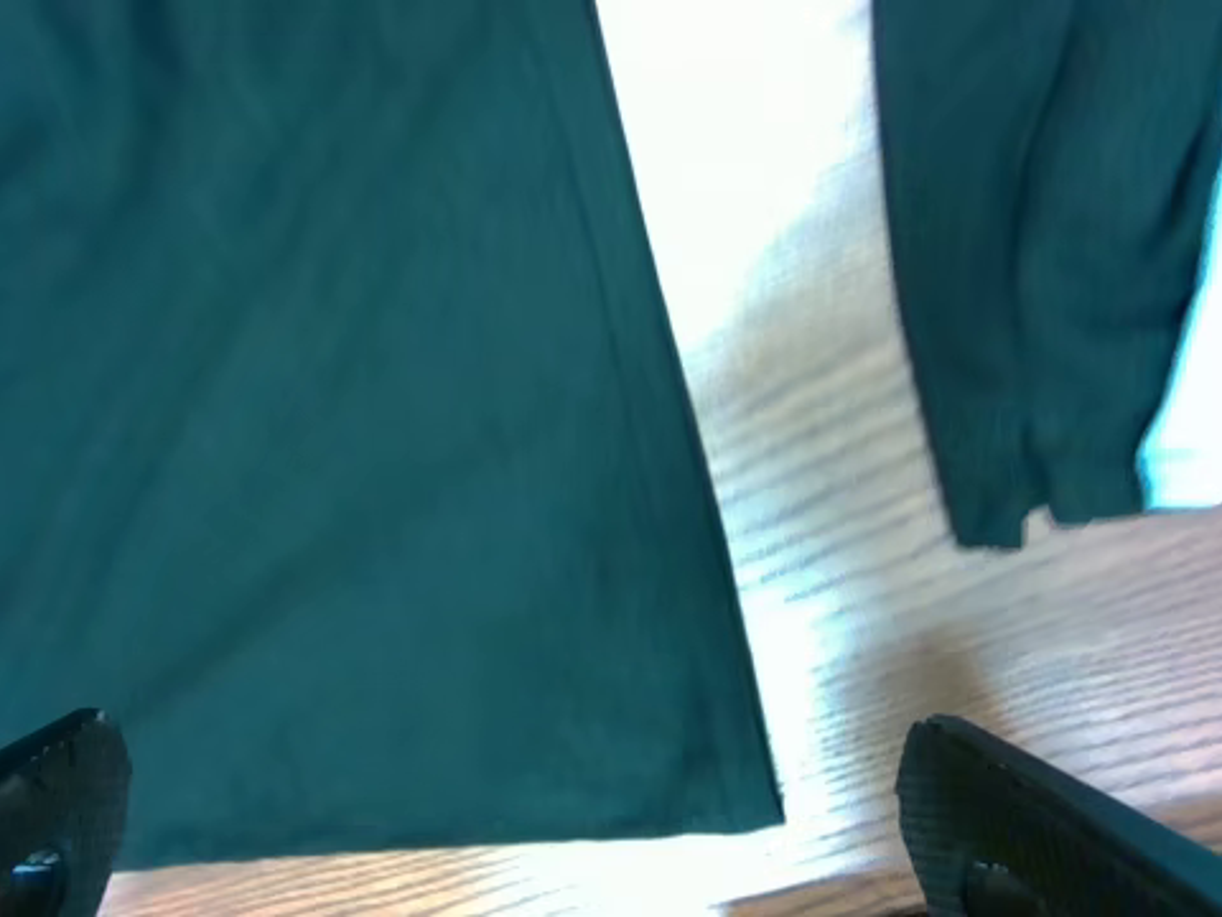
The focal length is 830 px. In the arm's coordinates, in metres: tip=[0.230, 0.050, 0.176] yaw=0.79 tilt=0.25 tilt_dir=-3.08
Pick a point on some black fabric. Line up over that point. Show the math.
Black fabric: at (1047, 98)
Going straight down, the gripper lands at: (622, 412)
Offset right in the picture ≈ 0.112 m
Offset up in the picture ≈ 0.094 m
Picture right, in the arm's axes = (cos(yaw), sin(yaw)) = (cos(0.79), sin(0.79)) = (0.704, 0.710)
Picture up, in the arm's axes = (-sin(yaw), cos(yaw)) = (-0.710, 0.704)
Move = offset right * picture right + offset up * picture up = 0.112 * (0.704, 0.710) + 0.094 * (-0.710, 0.704) = (0.012, 0.146) m
New position = tip + move = (0.230, 0.050) + (0.012, 0.146) = (0.242, 0.196) m
Length of the move = sqrt(0.012^2 + 0.146^2) = 0.146 m
Lined up before moving (within 0.02 m)? 0.146 >= 0.02, so no
